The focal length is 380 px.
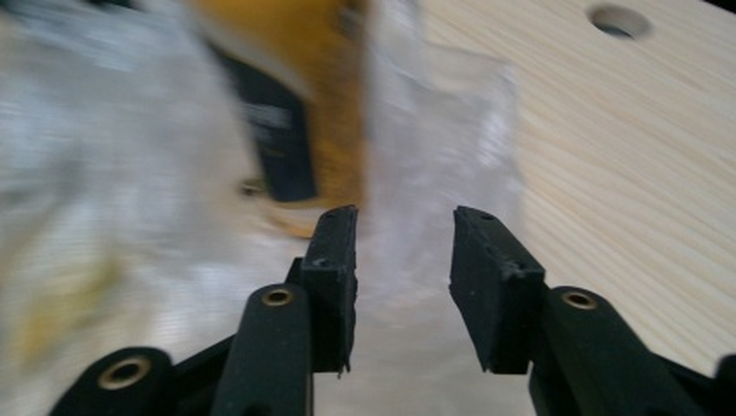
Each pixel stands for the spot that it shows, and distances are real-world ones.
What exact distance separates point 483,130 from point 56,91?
0.282 m

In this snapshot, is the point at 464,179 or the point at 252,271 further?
the point at 464,179

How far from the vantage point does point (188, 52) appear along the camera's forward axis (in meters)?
0.267

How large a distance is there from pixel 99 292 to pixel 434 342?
0.153 meters

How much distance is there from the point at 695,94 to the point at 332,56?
0.911 ft

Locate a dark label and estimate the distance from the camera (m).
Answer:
(287, 104), 0.121 m

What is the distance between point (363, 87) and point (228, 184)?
105mm

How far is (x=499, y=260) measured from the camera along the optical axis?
0.238 ft

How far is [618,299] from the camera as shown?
177 millimetres

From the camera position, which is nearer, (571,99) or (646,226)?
(646,226)

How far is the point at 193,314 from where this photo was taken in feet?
0.527

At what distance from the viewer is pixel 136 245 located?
184 mm

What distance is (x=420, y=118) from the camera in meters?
0.236

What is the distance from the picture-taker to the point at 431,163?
21.4 cm

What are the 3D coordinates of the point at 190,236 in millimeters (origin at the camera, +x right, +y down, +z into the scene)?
(-86, 14, 183)

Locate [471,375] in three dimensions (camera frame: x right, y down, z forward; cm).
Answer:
(4.3, 7.0, 15.7)

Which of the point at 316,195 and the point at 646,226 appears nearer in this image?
the point at 316,195

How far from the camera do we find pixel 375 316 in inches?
6.44
